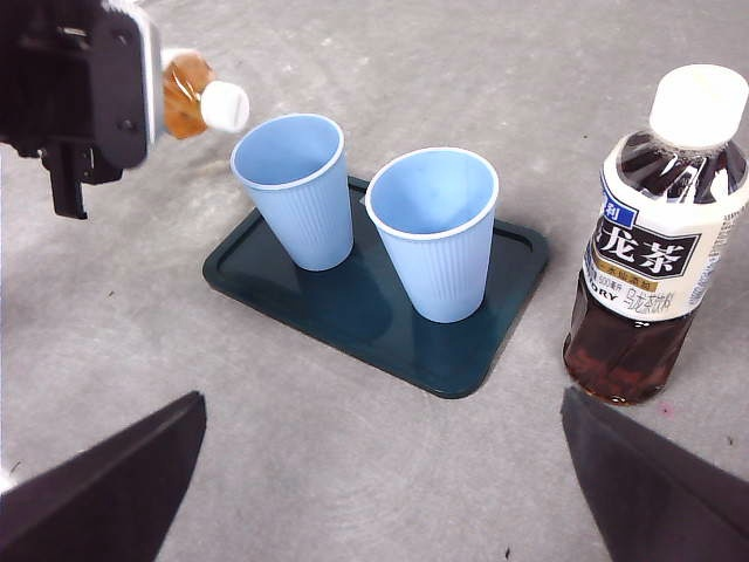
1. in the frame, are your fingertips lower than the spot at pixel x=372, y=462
No.
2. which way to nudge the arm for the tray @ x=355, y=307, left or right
Left, as far as I can tell.
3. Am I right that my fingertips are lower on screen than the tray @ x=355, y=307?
Yes.
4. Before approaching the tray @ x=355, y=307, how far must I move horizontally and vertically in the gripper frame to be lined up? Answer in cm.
In the gripper's frame, pointing the fingers straight at the tray @ x=355, y=307 calls for a shift of 2.3 centimeters to the left and 10.1 centimeters down.
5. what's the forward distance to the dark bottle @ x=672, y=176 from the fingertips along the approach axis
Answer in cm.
Roughly 10.8 centimeters ahead of the tips.
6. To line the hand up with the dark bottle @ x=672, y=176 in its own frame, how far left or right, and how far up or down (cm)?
Move the gripper 11.4 centimeters to the right and 3.4 centimeters up.
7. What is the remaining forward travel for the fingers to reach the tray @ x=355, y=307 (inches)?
11.0 inches forward.
